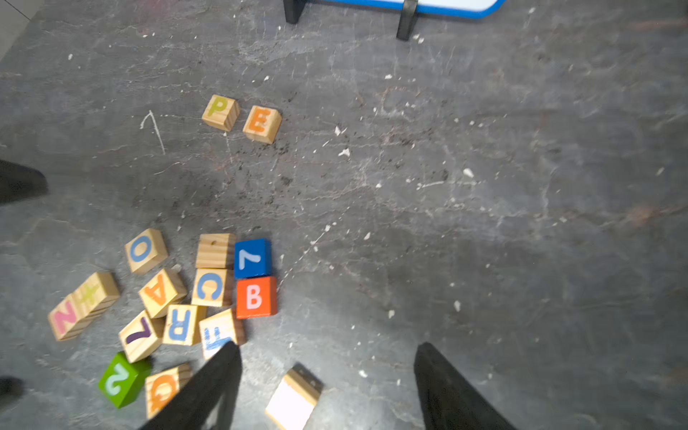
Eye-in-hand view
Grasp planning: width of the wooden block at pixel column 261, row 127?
3.3 cm.
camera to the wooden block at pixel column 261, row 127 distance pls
24.4 cm.
